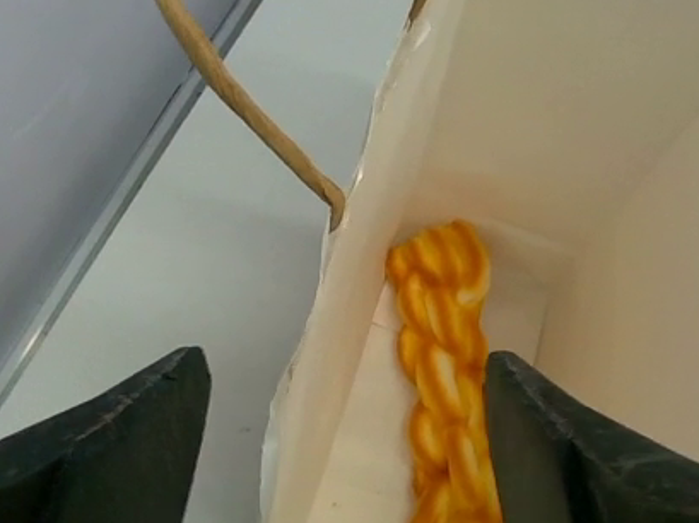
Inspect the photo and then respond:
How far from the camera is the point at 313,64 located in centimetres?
59.0

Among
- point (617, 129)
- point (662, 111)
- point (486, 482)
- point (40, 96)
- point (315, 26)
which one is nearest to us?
point (662, 111)

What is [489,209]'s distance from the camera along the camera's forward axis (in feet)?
1.449

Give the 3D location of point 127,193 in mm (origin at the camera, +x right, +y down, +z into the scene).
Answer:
(-178, -54, 546)

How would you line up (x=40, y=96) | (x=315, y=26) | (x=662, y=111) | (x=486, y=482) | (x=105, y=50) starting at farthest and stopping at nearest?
(x=315, y=26)
(x=105, y=50)
(x=40, y=96)
(x=486, y=482)
(x=662, y=111)

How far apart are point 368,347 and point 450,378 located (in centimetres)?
6.8

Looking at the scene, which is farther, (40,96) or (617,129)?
(40,96)

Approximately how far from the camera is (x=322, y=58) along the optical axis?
59.2 centimetres

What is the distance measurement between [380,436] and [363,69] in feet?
1.044

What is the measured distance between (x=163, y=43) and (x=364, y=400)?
0.340 m

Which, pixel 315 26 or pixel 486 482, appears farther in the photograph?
pixel 315 26

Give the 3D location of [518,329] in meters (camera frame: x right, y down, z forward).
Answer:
(0.121, 0.048, 0.476)

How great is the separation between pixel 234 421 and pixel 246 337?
0.197 ft

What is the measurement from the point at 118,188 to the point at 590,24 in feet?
1.295

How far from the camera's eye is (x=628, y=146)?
34.4cm

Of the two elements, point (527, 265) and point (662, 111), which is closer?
point (662, 111)

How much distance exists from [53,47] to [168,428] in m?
0.393

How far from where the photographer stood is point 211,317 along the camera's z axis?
1.586ft

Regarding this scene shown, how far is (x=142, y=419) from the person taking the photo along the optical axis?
0.359 ft

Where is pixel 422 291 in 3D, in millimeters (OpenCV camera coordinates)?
(50, 21, 458)

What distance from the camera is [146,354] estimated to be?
47.0 cm

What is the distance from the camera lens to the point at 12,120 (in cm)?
42.8

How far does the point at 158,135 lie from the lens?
1.895ft
